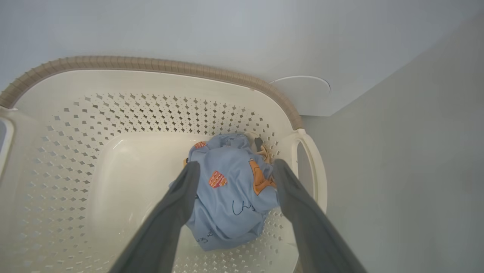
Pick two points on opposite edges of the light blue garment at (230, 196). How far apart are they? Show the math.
True size ≈ 14.2 cm
Opposite edges: (224, 134), (235, 246)
Size in pixels = √((235 − 224)² + (246 − 134)²) = 113 px
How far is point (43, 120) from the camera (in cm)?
18.3
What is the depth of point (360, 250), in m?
0.274
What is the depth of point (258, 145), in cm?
25.6
